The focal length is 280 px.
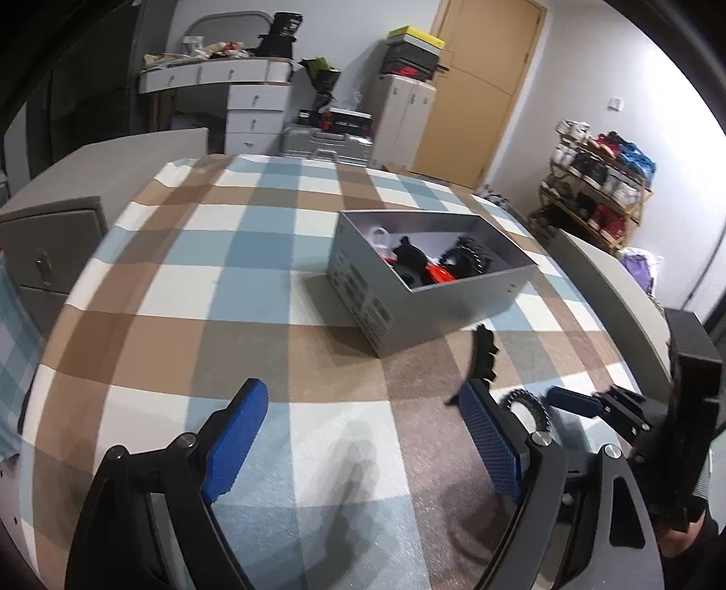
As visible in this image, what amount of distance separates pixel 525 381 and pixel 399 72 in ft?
5.83

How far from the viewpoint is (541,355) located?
0.25m

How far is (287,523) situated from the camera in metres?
0.11

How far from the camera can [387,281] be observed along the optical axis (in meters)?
0.17

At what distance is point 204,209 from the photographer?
28.3cm

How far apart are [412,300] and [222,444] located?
0.12 meters

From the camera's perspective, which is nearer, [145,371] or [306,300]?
[145,371]

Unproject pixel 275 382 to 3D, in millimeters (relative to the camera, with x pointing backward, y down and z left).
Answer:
(-165, 45, 55)

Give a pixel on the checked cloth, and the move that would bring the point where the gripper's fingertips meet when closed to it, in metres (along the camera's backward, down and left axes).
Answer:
(226, 282), offset (-0.083, -0.058, 0.114)

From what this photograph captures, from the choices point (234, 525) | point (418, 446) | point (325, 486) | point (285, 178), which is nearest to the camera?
point (234, 525)

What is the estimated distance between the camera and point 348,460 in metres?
0.14

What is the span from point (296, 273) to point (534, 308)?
284mm

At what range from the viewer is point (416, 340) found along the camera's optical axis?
208 mm

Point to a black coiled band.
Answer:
[467, 256]

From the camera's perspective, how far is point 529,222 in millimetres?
1573

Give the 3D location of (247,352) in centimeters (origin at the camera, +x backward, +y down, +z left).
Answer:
(-17.4, 2.8, 7.8)

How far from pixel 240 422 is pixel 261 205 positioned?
11.74 inches

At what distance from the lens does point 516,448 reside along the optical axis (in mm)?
67

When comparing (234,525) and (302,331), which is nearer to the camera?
(234,525)
